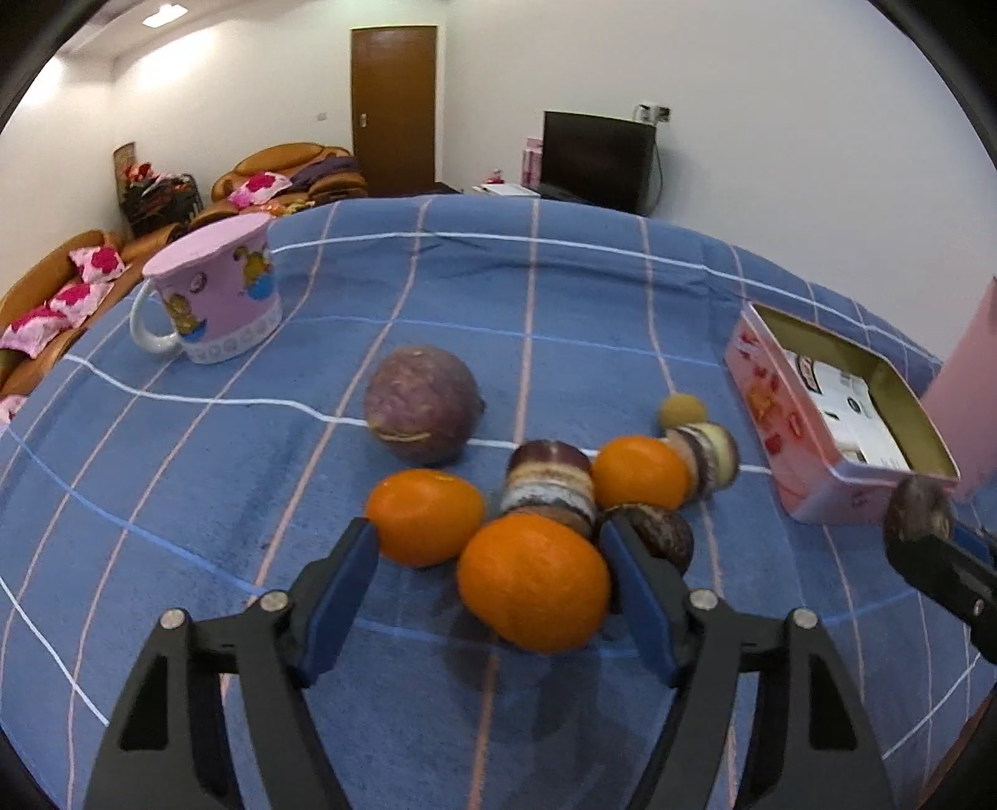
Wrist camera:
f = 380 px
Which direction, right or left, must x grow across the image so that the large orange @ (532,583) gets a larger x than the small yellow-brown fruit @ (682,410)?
Left.

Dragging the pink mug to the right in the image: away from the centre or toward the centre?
Toward the centre.

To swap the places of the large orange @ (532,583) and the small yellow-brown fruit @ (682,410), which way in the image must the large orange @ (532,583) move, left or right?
Right.

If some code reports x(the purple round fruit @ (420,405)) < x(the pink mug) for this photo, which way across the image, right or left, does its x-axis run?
Left.

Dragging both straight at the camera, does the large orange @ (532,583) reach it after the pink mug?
No.

